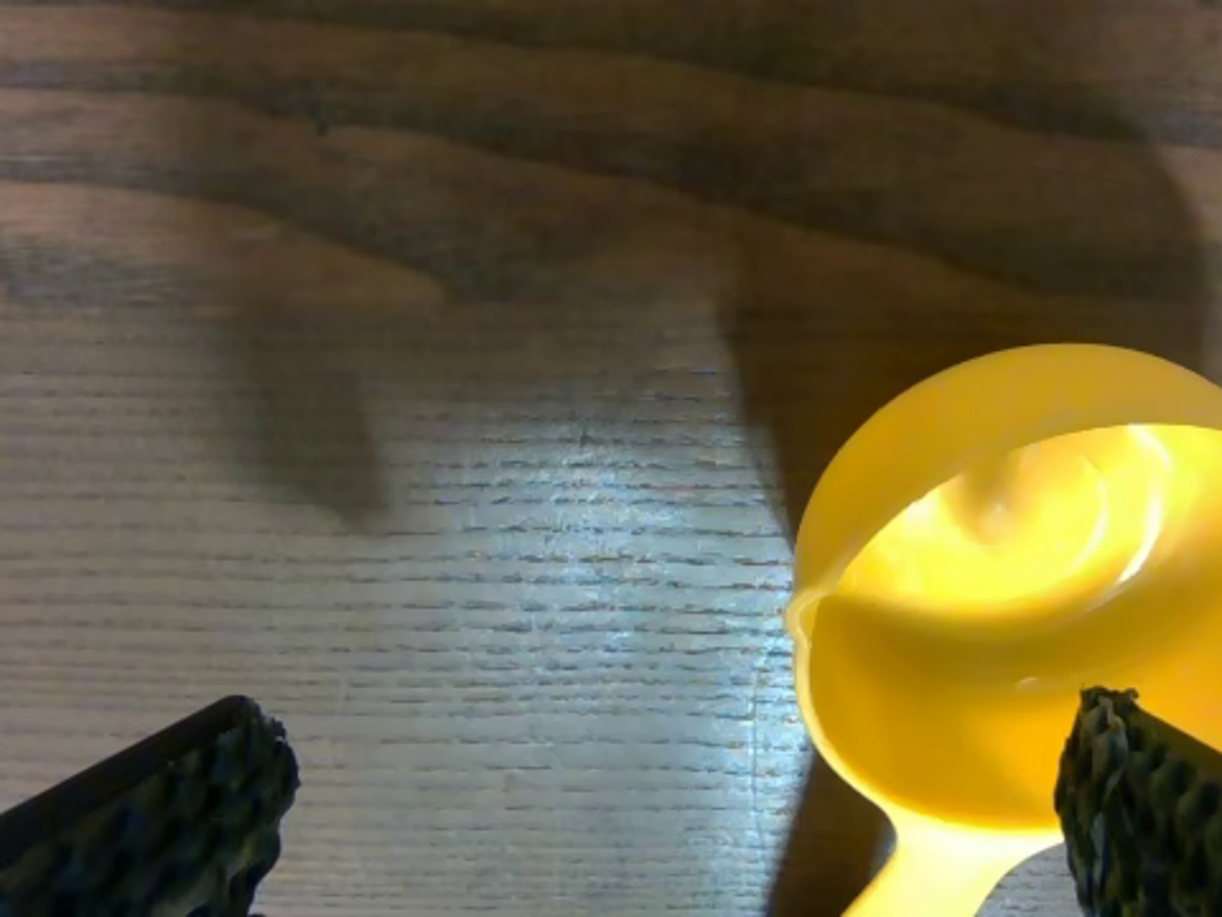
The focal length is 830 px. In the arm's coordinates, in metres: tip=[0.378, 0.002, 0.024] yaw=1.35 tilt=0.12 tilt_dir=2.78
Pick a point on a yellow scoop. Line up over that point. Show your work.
Yellow scoop: pixel (1073, 533)
Where the gripper would land: (674, 603)
Error right in the image ≈ 0.057 m
Error up in the image ≈ 0.016 m
Image right, in the arm's axes = (cos(yaw), sin(yaw)) = (cos(1.35), sin(1.35)) = (0.219, 0.976)
Image up, in the arm's axes = (-sin(yaw), cos(yaw)) = (-0.976, 0.219)
Move = error right × image right + error up × image up = 0.057 × (0.219, 0.976) + 0.016 × (-0.976, 0.219) = (-0.003, 0.059) m
Target = tip + move = (0.378, 0.002) + (-0.003, 0.059) = (0.375, 0.061) m
Length of the move = √((-0.003)² + 0.059²) = 0.059 m
Lined up before moving (within 0.02 m)? 0.059 ≥ 0.02, so no
